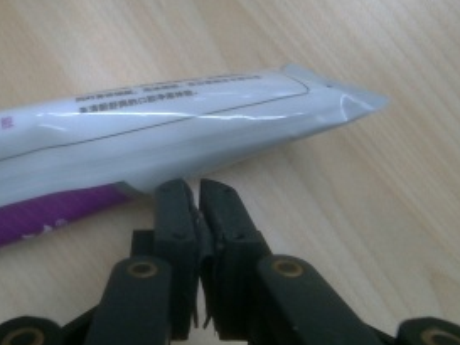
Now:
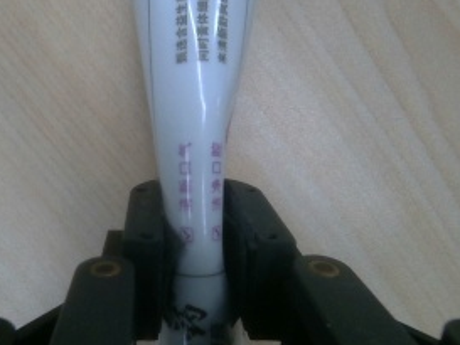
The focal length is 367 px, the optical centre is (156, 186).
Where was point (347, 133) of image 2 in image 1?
[269, 208]
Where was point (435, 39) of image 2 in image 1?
[328, 137]
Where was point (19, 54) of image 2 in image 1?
out of view
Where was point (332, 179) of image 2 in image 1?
hidden
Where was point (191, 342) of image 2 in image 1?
out of view
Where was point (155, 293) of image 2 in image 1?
on the gripper
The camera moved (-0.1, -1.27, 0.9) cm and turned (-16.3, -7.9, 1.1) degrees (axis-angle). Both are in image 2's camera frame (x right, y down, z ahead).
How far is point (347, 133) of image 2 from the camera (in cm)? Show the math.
Match in image 1: (269, 208)
Lens distortion: small
With the camera's turn undone = (269, 208) rotated by (16.3, 7.9, -1.1) degrees = (331, 97)
Disparity in y = 97 - 133 = -36 px
Pixels from centre = 97 - 186 = -89 px
Depth = (focal length * move down - pixels from centre * move ahead) / disparity = (367 * (-1.27) - (-89) * 0.9) / (-36) = (-466.09 - (-80.1)) / (-36) = -385.99 / (-36) = 10.7 cm
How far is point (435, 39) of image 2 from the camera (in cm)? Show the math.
Match in image 1: (328, 137)
Lens distortion: small
With the camera's turn undone = (328, 137) rotated by (16.3, 7.9, -1.1) degrees = (412, 9)
Disparity in y = 9 - 39 = -30 px
Pixels from centre = 9 - 186 = -177 px
Depth = (focal length * move down - pixels from centre * move ahead) / disparity = (367 * (-1.27) - (-177) * 0.9) / (-30) = (-466.09 - (-159.3)) / (-30) = -306.79 / (-30) = 10.2 cm
